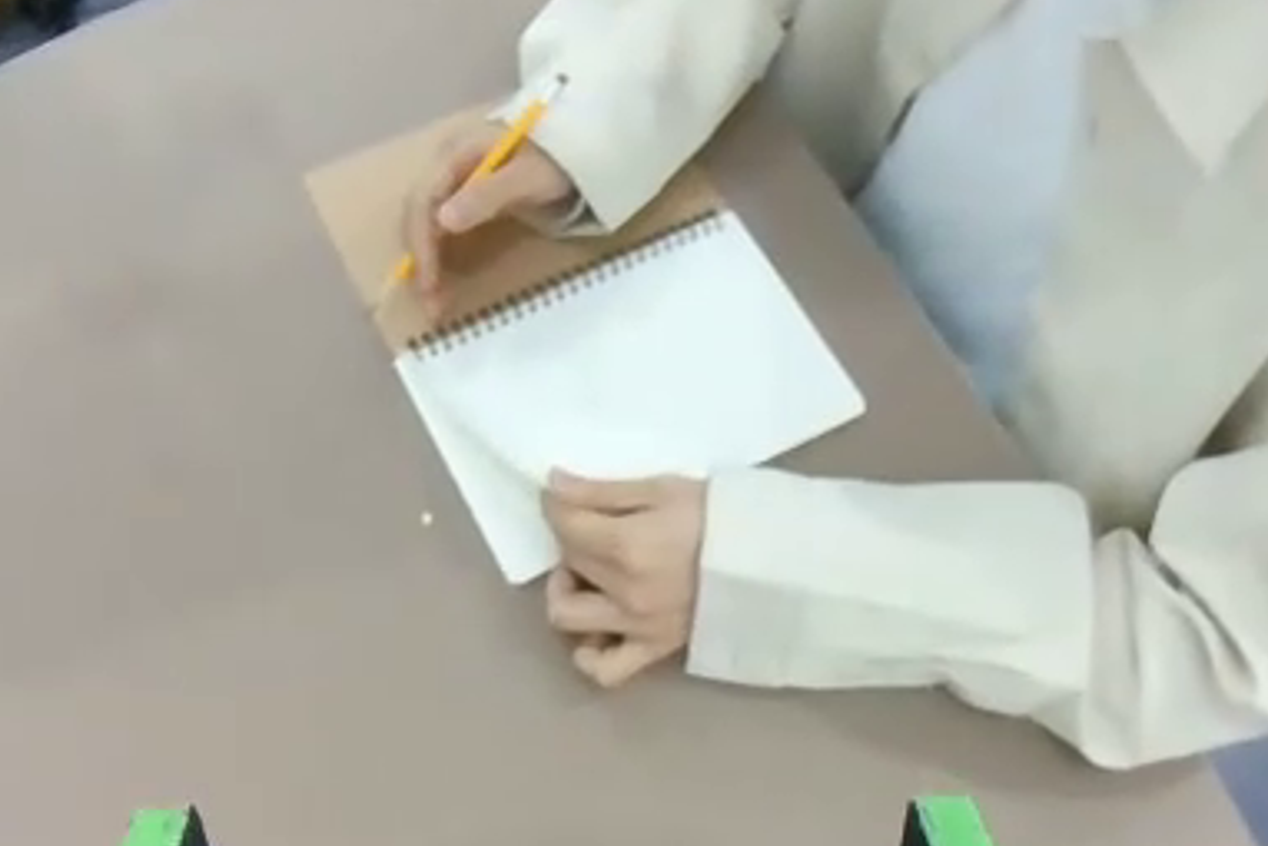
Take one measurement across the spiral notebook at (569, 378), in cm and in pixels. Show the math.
True span ≈ 20.6 cm
Edges: (436, 445), (774, 276)
Span in the image = √((774 − 436)² + (445 − 276)²) = 378 px
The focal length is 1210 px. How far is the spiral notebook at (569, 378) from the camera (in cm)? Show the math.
Distance from the camera = focal length × true span ÷ span in the image = 1210 × 20.6 ÷ 378 = 65.9 cm
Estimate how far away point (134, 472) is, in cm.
58.7
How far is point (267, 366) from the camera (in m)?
0.613
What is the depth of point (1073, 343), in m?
0.584
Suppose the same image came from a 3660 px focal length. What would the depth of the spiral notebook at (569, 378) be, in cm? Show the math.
Distance from the camera = focal length × true span ÷ span in the image = 3660 × 20.6 ÷ 378 = 199.5 cm
